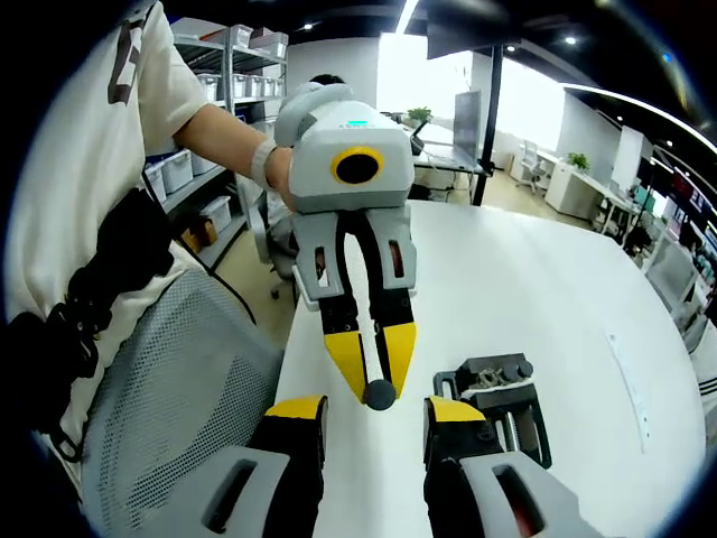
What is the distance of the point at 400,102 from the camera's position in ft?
9.843

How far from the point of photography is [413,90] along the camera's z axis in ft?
9.215

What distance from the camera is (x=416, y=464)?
18.7 centimetres

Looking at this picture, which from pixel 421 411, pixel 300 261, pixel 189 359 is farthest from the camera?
pixel 421 411

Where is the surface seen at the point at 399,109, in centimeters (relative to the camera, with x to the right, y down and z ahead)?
(50.5, -285.0, 308.1)

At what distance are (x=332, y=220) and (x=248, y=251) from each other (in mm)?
1741

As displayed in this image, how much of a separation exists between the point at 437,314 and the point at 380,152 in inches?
10.70

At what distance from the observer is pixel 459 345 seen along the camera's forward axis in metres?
0.295

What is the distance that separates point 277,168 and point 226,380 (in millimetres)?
236

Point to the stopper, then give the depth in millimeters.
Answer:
[381, 395], 120 millimeters

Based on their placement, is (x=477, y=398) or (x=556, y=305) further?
(x=556, y=305)

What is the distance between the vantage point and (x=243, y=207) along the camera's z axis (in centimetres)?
167.8

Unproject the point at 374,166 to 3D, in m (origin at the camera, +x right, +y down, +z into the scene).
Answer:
(0.003, -0.062, 0.114)

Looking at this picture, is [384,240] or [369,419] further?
[369,419]

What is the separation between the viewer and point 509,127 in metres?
2.882

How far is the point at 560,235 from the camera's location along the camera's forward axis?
1.802ft

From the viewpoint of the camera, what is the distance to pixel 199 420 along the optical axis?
0.171m

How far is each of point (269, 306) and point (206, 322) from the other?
3.667 ft
